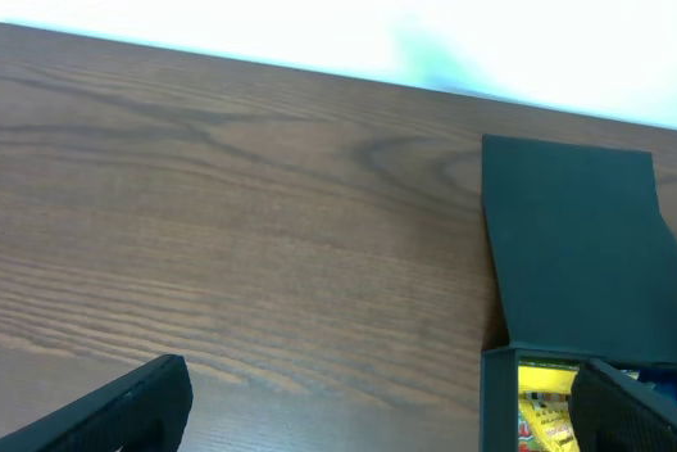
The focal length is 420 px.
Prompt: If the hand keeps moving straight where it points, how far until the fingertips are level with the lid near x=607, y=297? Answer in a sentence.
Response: Along where the gripper points, the separation between its tips and the lid near x=607, y=297 is 23.6 centimeters.

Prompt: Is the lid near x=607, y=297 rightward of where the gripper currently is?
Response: Yes

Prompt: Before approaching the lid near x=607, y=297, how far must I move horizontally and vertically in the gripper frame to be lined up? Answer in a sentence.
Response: The in-plane displacement from the gripper axis to the lid near x=607, y=297 amounts to 20.5 centimeters to the right and 14.4 centimeters down.

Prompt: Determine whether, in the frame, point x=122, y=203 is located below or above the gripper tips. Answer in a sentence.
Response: In the frame, point x=122, y=203 is above the gripper tips.

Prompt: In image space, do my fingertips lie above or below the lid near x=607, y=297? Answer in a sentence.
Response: In the 2D image, the fingertips are below the lid near x=607, y=297.

